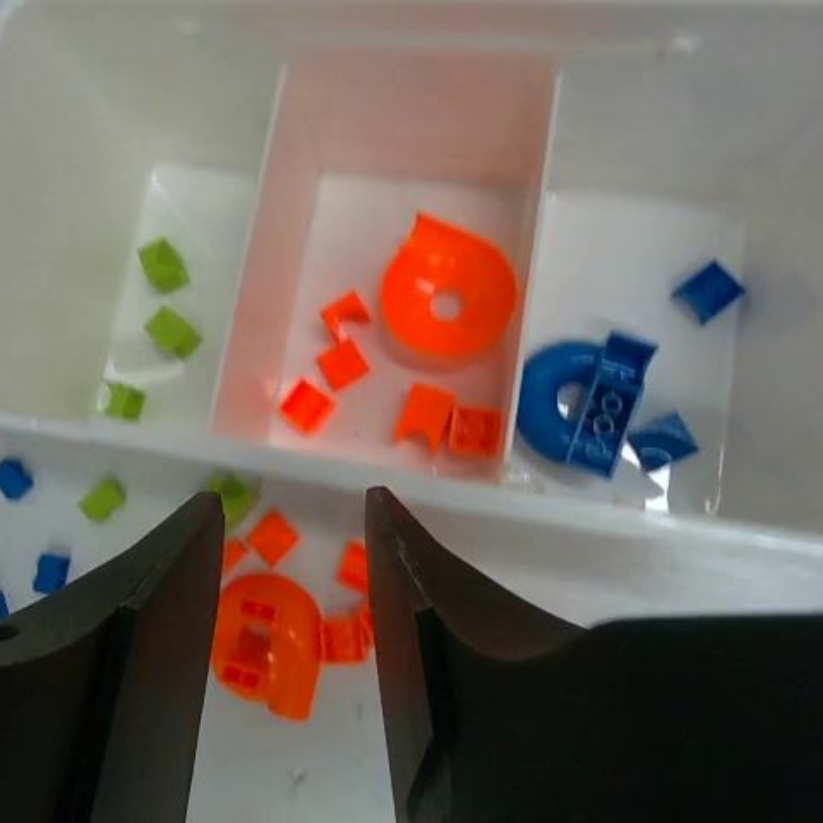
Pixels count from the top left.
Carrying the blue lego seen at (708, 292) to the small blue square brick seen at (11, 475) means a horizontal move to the left in the frame.
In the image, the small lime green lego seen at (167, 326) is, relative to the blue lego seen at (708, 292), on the left.
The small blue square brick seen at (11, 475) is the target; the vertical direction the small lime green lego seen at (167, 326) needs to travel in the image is down.
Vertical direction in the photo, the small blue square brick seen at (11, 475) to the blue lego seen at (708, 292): up.
